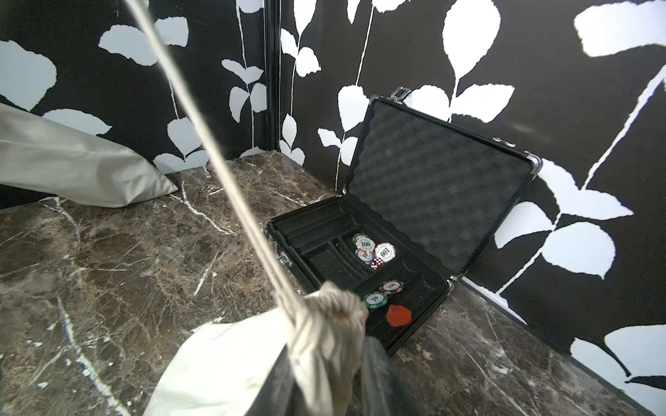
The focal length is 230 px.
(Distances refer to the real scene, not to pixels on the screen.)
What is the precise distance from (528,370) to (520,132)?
1.067ft

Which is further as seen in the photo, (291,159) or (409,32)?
(291,159)

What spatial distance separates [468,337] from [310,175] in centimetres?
49.9

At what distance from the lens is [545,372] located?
0.340 m

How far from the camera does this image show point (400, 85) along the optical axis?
1.472ft

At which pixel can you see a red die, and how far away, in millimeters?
(378,263), 426 millimeters

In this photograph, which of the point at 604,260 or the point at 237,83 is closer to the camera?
the point at 604,260

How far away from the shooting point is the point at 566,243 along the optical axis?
13.71 inches

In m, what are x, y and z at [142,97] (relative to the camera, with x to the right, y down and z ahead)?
(-0.421, -0.244, 0.522)

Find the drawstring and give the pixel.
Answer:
(230, 191)

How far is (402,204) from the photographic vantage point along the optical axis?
0.454 meters

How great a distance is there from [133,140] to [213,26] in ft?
1.030

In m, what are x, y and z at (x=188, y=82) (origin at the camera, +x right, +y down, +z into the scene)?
(-0.344, -0.299, 0.566)

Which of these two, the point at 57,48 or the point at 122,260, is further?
the point at 57,48

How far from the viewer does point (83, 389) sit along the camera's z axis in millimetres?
252

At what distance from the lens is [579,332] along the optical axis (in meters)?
0.371

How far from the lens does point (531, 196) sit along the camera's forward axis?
0.360 metres

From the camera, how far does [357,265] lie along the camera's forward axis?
16.81 inches

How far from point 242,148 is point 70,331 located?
1.829 feet
